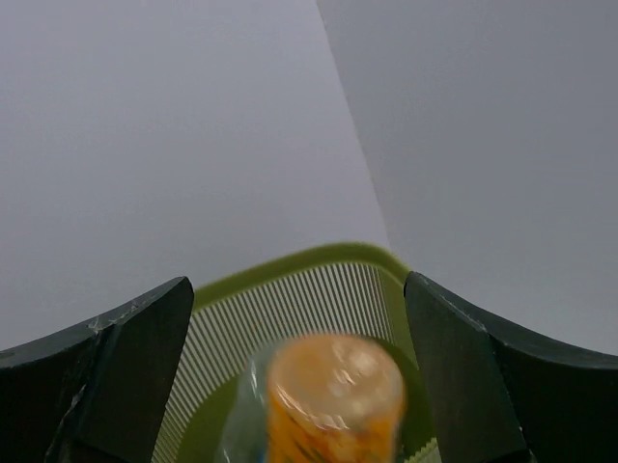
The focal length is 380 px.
[request] Tell me: the bin at [290, 289] or the spot at pixel [534, 373], which is nearer the camera?
[reply] The spot at pixel [534, 373].
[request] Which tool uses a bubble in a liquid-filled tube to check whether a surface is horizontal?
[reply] A spirit level
[request] Can you tell if the spot at pixel [283, 196] is closer to the camera than the spot at pixel [202, 392]? Reply YES or NO.
[reply] NO.
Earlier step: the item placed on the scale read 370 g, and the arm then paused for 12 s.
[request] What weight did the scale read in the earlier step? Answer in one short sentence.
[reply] The scale read 370 g.
[request] The spot at pixel [296, 74] closer than 30 in to the lens? Reply YES or NO.
[reply] YES.
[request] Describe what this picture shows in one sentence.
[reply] Two dark gripper fingers reach toward a green slotted basket holding an orange-topped item and something clear, against plain grey surfaces.
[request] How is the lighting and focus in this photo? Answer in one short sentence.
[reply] The photo is dim, and the items nearest the middle of the bottom edge are blurry.
[request] Camera-to-spot at pixel [469, 288] range?
[reply] 20.2 in.
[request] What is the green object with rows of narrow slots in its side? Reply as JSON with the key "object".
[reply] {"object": "basket"}
